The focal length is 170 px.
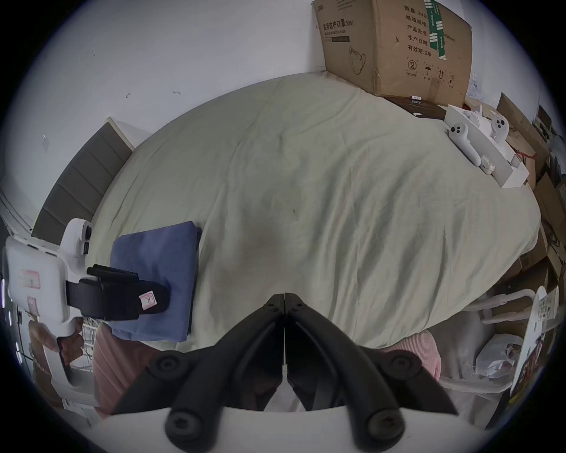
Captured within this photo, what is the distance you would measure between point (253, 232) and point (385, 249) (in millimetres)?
165

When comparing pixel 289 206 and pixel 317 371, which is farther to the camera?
pixel 289 206

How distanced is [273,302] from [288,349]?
0.03 metres

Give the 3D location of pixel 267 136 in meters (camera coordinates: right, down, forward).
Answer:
(-0.034, -0.197, 0.333)

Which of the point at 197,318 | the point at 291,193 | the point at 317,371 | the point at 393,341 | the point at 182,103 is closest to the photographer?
the point at 317,371

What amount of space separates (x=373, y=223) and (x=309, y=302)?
0.399 feet

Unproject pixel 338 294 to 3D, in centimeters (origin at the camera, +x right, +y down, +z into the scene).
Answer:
(5.8, 7.1, 16.0)

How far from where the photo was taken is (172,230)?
23.9cm

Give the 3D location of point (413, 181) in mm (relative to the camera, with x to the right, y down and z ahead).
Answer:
(205, -71, 204)

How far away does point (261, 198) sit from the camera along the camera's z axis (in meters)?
0.24

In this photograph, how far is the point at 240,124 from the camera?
40.9cm

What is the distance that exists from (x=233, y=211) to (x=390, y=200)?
0.740 feet

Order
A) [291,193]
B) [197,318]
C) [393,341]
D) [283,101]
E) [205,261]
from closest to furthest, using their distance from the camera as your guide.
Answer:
[393,341] → [197,318] → [205,261] → [291,193] → [283,101]

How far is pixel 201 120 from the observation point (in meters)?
0.55

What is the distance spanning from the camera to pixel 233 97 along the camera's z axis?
63.6 centimetres

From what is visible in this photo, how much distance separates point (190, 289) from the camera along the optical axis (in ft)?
0.61

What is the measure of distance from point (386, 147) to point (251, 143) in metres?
0.28

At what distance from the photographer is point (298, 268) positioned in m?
0.18

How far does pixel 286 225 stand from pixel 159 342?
0.26 m

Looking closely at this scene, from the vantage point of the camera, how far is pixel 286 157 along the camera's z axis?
28.1 centimetres

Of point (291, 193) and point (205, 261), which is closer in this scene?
point (205, 261)

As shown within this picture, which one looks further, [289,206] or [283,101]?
[283,101]

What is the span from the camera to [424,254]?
0.502 feet
